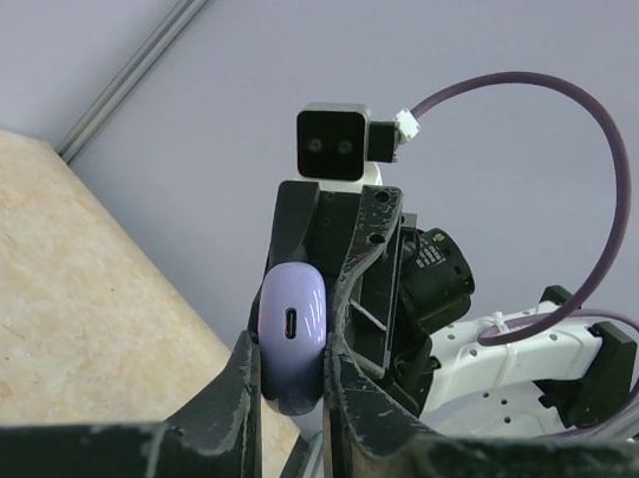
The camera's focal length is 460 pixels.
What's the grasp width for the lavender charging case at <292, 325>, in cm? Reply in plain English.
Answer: Measured across, the lavender charging case at <292, 325> comes to 1.9 cm.
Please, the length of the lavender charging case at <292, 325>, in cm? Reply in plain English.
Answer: In real life, the lavender charging case at <292, 325> is about 4.5 cm long.
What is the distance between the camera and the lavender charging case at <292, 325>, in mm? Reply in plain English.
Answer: In this image, the depth of the lavender charging case at <292, 325> is roughly 131 mm.
